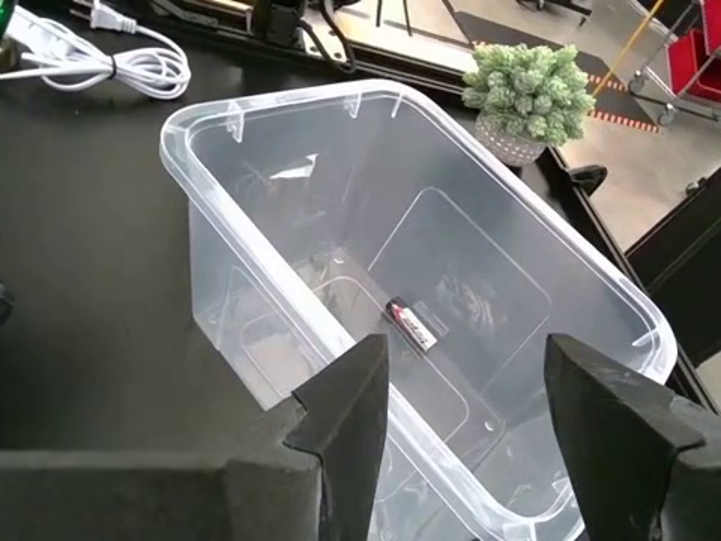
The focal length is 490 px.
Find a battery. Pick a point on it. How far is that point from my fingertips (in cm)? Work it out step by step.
Where the fingertips would meet: at (465, 356), depth ≈ 10.9 cm
Battery: at (415, 325), depth ≈ 39.4 cm
Forward = object depth − fingertip depth = 39.4 − 10.9 = 28.5 cm
Right of the fingertips ≈ -1.3 cm
Down from the fingertips ≈ 2.3 cm
Total distance = √(forward² + right² + down²) = √(28.5² + (-1.3)² + 2.3²) = 28.6 cm
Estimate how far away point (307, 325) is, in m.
0.197
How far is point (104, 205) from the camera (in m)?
0.365
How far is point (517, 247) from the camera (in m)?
0.327
